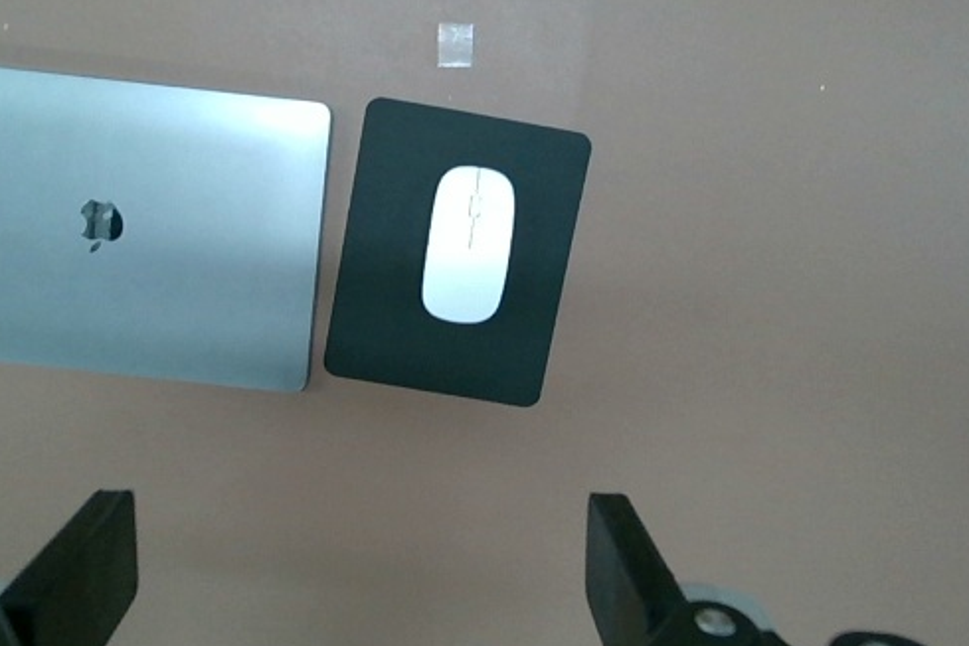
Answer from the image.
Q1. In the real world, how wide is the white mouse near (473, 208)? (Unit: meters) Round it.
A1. 0.06 m

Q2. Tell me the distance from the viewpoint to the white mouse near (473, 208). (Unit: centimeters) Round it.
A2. 55 cm

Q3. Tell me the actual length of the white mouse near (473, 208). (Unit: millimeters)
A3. 114 mm

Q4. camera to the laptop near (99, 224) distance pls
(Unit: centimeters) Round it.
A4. 54 cm

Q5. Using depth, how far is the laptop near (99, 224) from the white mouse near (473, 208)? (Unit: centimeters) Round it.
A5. 26 cm

